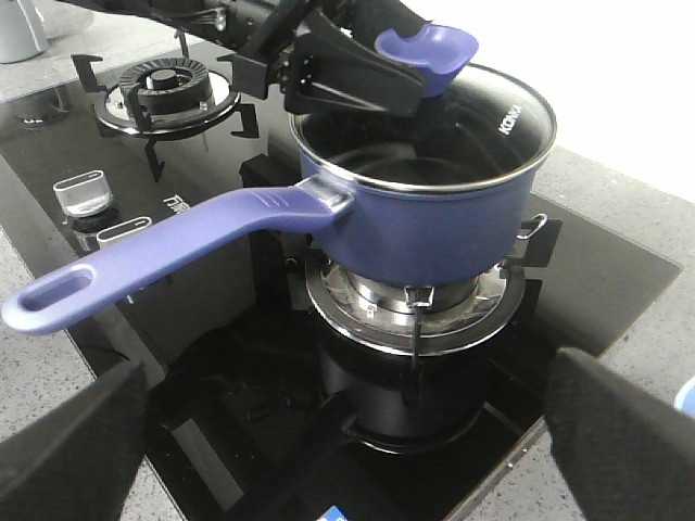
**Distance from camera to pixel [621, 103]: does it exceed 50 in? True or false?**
false

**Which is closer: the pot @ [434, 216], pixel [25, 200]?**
the pot @ [434, 216]

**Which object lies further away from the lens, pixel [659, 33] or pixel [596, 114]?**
pixel [596, 114]

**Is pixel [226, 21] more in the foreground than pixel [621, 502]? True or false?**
false

